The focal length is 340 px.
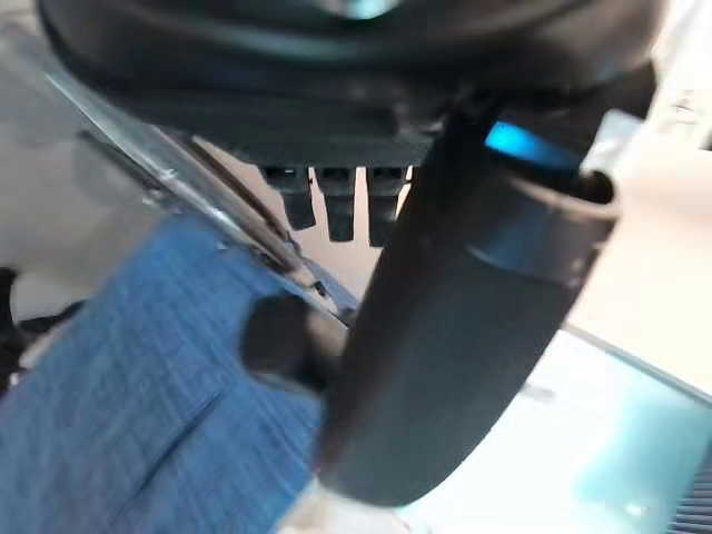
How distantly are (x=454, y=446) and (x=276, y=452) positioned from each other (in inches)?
7.78

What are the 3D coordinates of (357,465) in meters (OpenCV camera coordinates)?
(-0.003, 0.038, 0.069)

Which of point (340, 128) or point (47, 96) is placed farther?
point (47, 96)

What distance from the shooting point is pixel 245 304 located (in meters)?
0.297

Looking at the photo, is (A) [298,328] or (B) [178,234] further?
(B) [178,234]

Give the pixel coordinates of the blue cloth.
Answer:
(124,378)

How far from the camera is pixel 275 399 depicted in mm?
245

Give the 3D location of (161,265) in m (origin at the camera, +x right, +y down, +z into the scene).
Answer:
(-0.231, -0.014, 0.366)

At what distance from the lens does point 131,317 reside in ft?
1.133

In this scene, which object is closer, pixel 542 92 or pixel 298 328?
pixel 542 92

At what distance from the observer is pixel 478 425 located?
64 mm

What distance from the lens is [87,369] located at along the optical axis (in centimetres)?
33.7

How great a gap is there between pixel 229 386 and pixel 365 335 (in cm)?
24.1

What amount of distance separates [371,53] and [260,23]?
0.014 metres

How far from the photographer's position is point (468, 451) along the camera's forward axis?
0.068 metres

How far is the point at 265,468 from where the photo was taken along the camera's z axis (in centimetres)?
22.3

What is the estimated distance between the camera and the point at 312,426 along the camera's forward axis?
226mm

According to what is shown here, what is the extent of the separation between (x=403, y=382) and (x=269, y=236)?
313 millimetres
